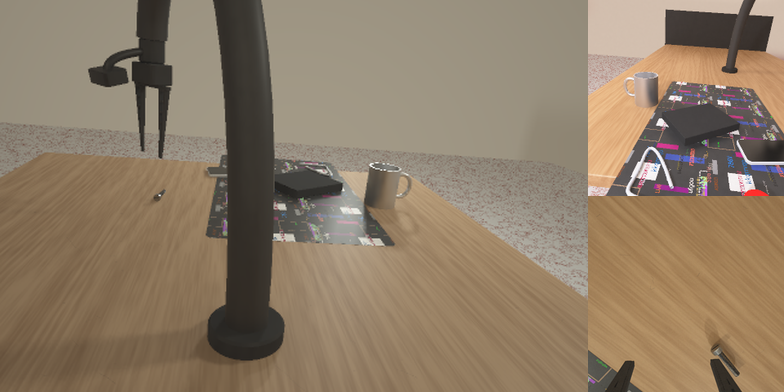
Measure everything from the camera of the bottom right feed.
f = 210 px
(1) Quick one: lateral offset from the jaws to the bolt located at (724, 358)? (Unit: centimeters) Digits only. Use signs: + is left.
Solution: -6.5
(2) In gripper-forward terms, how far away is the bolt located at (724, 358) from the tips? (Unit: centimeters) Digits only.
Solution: 10.6
